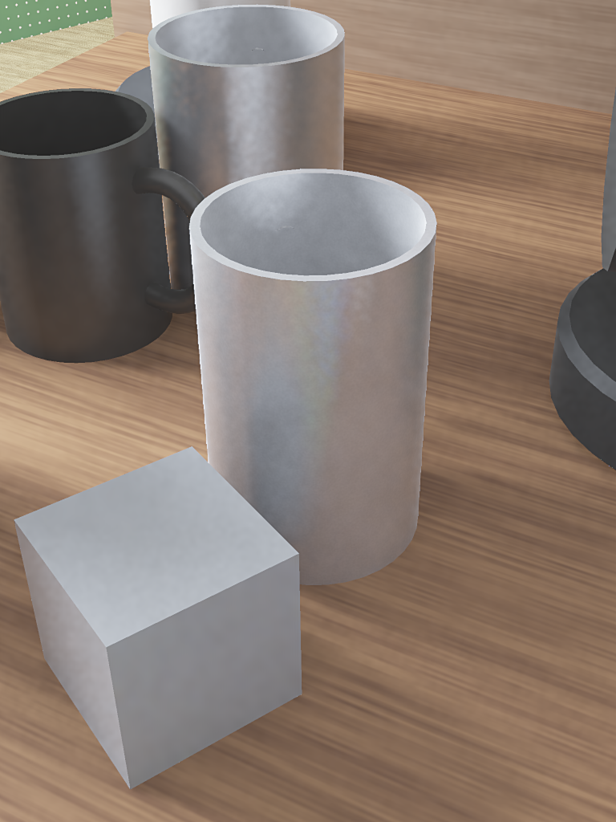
Between the mug seen at x=85, y=225 and the cube seen at x=164, y=610, what's the distance? (in inches)
8.0 inches
Between the point at x=450, y=769 and the point at x=448, y=282, what's the distance? (in inches)
10.5 inches
Between the point at x=596, y=409 and the point at x=358, y=258, what's the distance? (in inches)
4.1 inches
Between the point at x=172, y=457 and the point at x=132, y=749, what's the distance? (in inches)
3.2 inches
